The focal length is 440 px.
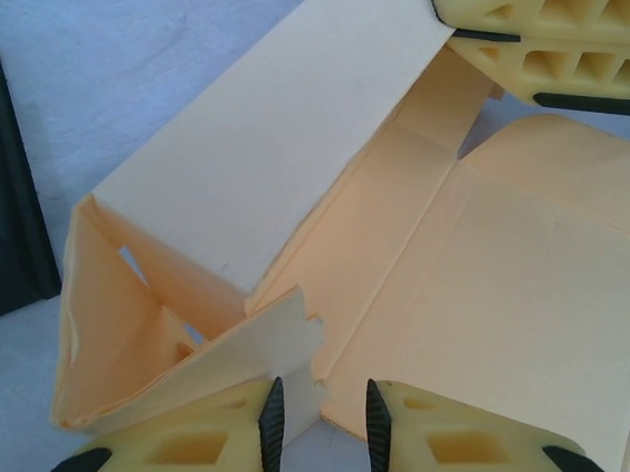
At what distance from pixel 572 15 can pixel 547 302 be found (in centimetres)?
11.0

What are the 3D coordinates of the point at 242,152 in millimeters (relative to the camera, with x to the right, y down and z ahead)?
(-15, -18, 94)

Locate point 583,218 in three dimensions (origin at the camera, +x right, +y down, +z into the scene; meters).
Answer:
(0.117, -0.008, 0.187)

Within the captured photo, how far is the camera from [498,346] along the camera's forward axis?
164 millimetres

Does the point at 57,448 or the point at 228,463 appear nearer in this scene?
the point at 228,463

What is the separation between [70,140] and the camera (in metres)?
0.225

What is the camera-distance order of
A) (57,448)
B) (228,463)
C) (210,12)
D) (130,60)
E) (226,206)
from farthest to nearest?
(210,12) > (130,60) > (57,448) > (226,206) > (228,463)

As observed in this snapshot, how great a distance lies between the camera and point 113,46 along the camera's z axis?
264 millimetres

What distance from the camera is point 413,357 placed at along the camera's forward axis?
0.163 metres

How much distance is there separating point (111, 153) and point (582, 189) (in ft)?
0.733

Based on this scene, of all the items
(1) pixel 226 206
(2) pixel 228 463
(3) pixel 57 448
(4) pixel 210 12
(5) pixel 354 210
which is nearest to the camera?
(2) pixel 228 463

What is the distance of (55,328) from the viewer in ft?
0.568

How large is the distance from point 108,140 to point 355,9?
160mm

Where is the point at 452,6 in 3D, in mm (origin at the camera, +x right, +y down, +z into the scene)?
(35, -58, 109)

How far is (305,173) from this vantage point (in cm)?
9.3

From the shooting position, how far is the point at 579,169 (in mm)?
194

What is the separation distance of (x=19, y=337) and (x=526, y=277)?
203 mm

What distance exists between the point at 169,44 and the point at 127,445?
258mm

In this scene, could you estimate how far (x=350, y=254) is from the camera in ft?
0.596

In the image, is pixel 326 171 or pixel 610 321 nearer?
pixel 326 171

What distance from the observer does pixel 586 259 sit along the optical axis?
0.589 feet

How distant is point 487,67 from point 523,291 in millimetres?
95

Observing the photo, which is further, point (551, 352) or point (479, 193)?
point (479, 193)
